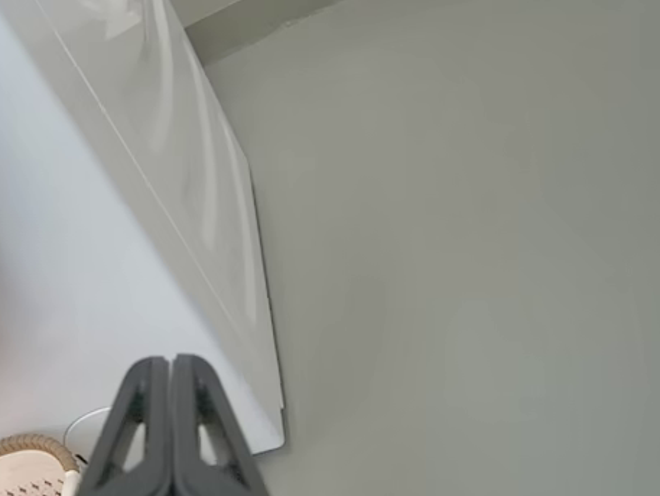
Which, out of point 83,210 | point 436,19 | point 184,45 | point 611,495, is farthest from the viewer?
point 436,19

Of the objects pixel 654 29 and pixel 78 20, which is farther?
pixel 654 29

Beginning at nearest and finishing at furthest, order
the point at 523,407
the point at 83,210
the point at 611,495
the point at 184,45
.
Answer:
the point at 83,210
the point at 611,495
the point at 523,407
the point at 184,45

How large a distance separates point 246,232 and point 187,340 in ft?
0.810

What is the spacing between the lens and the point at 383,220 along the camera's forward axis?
736 millimetres

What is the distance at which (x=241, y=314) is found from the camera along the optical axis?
1.854 feet

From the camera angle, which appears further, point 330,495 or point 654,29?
point 654,29

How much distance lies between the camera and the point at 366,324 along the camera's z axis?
2.113 feet

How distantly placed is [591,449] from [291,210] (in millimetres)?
393

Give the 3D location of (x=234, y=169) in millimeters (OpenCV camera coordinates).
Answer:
(-99, -81, 743)

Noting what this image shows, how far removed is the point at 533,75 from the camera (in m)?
0.820

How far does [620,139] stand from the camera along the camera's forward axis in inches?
27.92

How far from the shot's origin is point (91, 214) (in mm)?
388

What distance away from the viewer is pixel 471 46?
901 mm

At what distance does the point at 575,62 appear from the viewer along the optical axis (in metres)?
0.809

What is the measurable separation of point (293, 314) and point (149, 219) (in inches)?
11.13

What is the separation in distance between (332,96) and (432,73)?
123 millimetres

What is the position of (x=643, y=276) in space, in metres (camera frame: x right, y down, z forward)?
(0.225, 0.022, 0.594)

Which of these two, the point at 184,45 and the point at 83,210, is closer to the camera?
the point at 83,210

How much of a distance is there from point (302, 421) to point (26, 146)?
33.7cm

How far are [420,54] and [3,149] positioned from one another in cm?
67.0

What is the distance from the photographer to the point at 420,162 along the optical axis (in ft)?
2.561

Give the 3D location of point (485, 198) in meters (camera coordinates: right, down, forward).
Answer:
(0.138, -0.044, 0.710)
